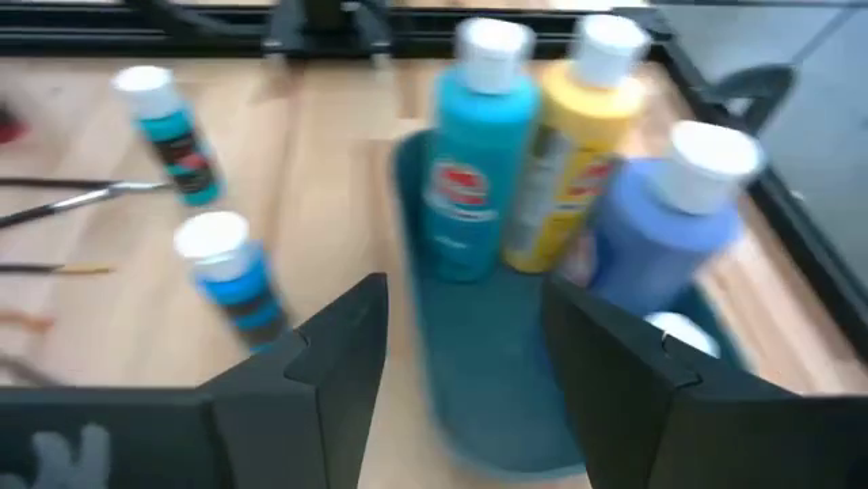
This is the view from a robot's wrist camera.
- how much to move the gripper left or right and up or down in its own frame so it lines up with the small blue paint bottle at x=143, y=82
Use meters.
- 0.184 meters to the left, 0.056 meters up
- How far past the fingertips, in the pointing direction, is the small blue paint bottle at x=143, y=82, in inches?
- 7.3 inches
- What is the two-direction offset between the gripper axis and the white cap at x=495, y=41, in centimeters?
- 1.7 centimeters to the right, 7.2 centimeters up
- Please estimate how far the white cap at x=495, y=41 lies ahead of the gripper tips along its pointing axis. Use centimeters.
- 10.7 centimeters
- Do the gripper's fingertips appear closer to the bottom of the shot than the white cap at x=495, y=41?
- yes
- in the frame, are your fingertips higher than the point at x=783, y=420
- yes
